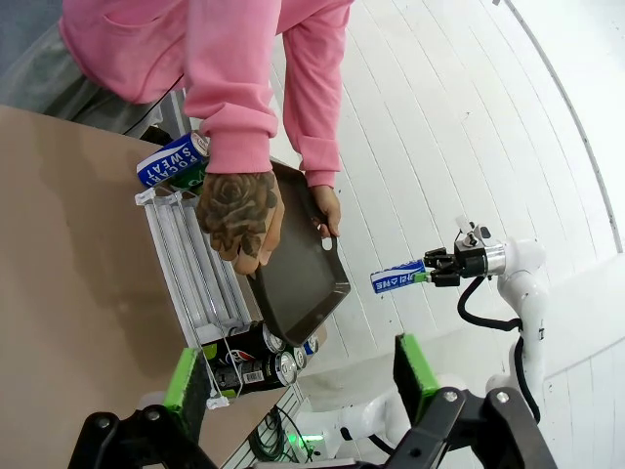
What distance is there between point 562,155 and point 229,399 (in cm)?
218.6

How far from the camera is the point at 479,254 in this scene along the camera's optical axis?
75.2 centimetres

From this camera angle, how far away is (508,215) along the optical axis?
186.5cm

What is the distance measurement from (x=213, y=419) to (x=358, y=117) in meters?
1.921

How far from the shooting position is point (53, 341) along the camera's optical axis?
318mm

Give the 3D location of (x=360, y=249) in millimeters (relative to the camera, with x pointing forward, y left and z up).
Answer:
(2118, -293, -63)

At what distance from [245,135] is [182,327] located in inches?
13.63

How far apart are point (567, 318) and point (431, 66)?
1.752 meters

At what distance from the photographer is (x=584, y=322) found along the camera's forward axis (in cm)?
166.5

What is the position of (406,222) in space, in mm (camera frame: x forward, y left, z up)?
(2035, -557, 99)

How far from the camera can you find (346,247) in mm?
2144

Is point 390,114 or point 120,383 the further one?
point 390,114

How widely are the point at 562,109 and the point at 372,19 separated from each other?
1.362 m

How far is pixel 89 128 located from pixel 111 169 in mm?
80

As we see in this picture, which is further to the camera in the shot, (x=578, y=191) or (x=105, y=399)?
(x=578, y=191)

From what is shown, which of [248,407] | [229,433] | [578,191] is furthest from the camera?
[578,191]

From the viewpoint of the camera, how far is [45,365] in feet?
0.969

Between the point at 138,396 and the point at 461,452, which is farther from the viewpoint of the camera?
the point at 461,452

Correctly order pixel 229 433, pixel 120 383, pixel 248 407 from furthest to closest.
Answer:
1. pixel 248 407
2. pixel 229 433
3. pixel 120 383

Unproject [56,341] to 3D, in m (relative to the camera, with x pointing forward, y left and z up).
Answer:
(0.322, 0.296, -0.118)

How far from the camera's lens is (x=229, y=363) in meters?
0.536

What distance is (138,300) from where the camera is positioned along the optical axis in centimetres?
47.7

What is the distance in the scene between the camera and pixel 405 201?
2032 millimetres
